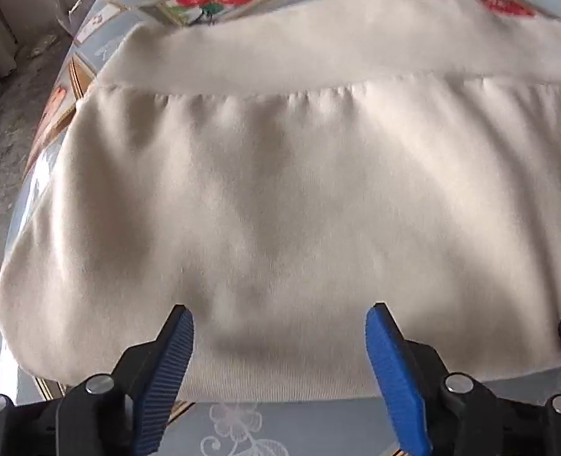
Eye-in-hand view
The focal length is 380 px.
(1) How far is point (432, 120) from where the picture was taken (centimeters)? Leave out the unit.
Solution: 16.4
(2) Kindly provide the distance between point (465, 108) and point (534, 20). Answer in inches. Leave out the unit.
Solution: 6.8
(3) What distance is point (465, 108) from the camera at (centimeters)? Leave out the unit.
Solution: 16.2
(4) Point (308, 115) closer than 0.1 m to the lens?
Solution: no
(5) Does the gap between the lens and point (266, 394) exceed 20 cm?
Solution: no
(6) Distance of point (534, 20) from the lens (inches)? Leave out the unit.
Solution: 8.8
